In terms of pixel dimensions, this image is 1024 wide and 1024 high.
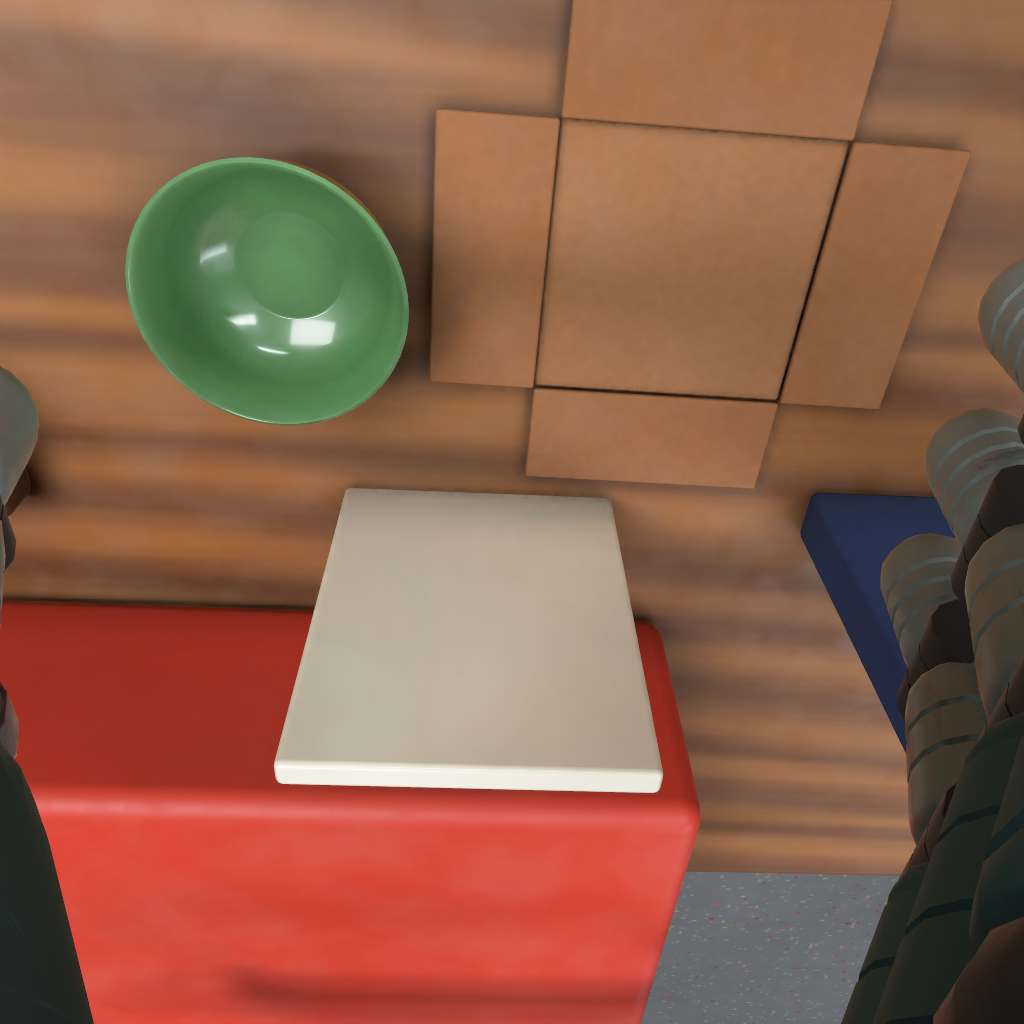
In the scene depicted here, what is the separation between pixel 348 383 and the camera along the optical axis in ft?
1.233

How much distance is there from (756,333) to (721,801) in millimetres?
355

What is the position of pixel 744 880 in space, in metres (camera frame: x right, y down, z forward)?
(0.568, 0.901, 2.101)

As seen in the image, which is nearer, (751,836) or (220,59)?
(220,59)

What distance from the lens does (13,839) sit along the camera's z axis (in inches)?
3.95

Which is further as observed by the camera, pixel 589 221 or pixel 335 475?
pixel 335 475

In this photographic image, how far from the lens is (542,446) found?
429 mm

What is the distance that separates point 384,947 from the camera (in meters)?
0.447

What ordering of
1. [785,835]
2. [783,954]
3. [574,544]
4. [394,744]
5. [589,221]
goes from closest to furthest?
1. [394,744]
2. [589,221]
3. [574,544]
4. [785,835]
5. [783,954]

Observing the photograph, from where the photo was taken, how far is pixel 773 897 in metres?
2.146

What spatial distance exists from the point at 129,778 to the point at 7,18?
315 mm

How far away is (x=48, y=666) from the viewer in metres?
0.442

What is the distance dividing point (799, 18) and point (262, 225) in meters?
0.228

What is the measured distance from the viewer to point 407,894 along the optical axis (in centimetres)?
41.9

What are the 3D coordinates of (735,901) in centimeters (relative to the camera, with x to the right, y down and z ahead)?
(56.0, 97.6, 215.4)

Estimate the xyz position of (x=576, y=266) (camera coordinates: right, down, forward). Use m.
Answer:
(0.029, -0.109, 0.380)

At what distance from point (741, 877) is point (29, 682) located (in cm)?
201.3

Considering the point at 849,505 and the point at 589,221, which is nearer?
the point at 589,221

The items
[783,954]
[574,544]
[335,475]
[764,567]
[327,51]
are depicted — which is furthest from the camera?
[783,954]

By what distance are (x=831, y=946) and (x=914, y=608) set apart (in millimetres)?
2482

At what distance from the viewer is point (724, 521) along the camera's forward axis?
0.466m

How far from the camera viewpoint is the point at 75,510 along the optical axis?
1.497 feet

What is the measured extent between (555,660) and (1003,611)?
219 millimetres
